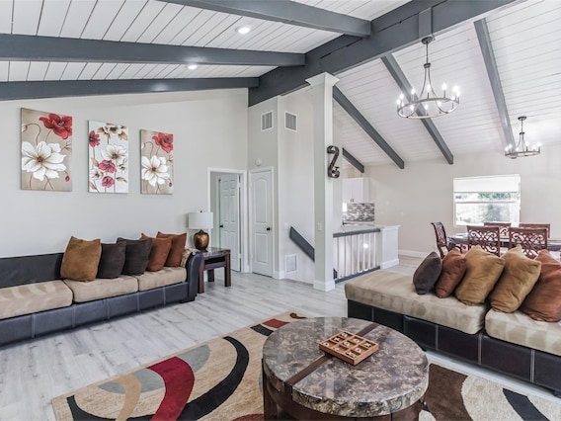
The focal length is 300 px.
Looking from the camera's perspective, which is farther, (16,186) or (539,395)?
(16,186)

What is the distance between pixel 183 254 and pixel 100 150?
1955 millimetres

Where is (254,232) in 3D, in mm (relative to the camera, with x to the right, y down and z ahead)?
(-531, 458, 6300)

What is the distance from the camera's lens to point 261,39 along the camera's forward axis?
410 centimetres

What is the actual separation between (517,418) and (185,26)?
4.41 m

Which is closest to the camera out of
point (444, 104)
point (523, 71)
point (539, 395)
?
point (539, 395)

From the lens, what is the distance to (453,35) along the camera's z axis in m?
4.36

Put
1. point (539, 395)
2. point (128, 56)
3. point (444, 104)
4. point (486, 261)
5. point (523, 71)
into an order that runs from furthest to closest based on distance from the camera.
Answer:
1. point (444, 104)
2. point (523, 71)
3. point (128, 56)
4. point (486, 261)
5. point (539, 395)

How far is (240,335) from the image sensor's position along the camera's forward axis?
321 centimetres

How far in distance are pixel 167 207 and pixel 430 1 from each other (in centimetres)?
481

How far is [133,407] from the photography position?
2.10 m

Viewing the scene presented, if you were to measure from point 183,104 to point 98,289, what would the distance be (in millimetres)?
3369

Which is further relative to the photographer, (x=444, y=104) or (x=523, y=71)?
(x=444, y=104)

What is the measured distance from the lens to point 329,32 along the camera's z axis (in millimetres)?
4218

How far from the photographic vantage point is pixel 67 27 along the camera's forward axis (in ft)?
9.28

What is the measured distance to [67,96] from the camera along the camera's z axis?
4109mm

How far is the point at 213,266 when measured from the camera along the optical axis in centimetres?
513

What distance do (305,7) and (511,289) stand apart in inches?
138

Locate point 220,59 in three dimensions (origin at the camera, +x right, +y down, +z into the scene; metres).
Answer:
(-0.80, -2.02, 4.12)

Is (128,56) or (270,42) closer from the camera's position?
(128,56)

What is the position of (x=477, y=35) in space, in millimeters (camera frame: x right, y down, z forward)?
(2762, -2454, 4154)

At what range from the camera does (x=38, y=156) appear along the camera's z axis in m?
4.09

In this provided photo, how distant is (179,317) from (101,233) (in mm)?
1908
